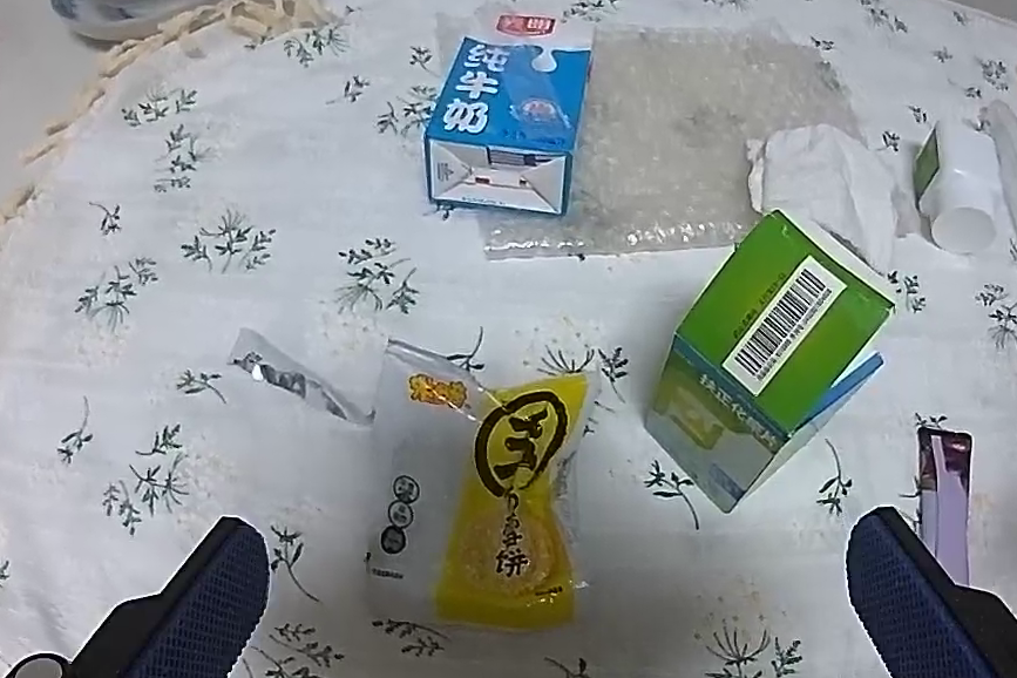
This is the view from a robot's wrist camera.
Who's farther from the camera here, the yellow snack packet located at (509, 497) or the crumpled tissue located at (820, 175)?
Between the yellow snack packet located at (509, 497) and the crumpled tissue located at (820, 175), the greater distance from the camera belongs to the crumpled tissue.
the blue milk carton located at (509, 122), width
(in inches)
In reality, the blue milk carton located at (509, 122) is 2.5 inches wide.
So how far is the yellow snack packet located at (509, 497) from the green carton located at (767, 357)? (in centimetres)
Between the yellow snack packet located at (509, 497) and the green carton located at (767, 357), the distance is 10.5 centimetres.
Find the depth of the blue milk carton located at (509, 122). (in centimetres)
Looking through the camera, the blue milk carton located at (509, 122) is about 30.2 centimetres away.
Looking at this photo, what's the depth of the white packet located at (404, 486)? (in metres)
Along the camera's viewing axis, the white packet located at (404, 486) is 0.251 metres out.
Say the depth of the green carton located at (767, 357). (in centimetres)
The estimated depth of the green carton located at (767, 357) from the camera is 20.3 centimetres.
